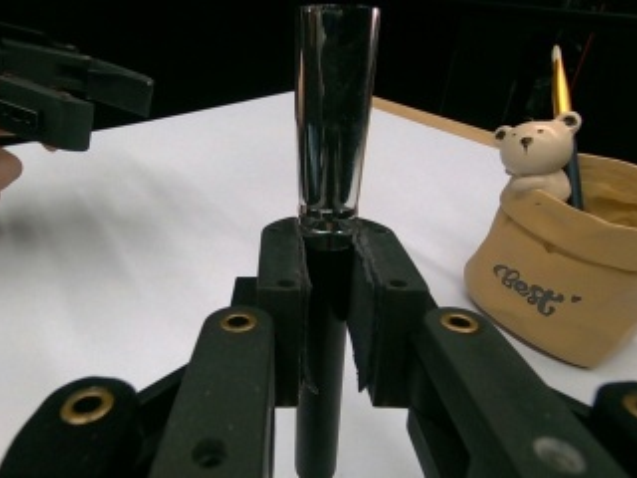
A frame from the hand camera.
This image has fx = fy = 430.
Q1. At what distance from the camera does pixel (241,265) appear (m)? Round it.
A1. Estimated at 0.27 m.

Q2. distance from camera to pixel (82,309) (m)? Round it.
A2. Around 0.23 m.

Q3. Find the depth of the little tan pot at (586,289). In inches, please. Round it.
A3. Somewhere near 7 in.

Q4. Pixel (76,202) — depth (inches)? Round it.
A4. I'd estimate 13 in.

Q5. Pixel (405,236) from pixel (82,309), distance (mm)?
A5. 207 mm or so.

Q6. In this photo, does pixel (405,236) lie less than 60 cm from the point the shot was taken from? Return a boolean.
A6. true

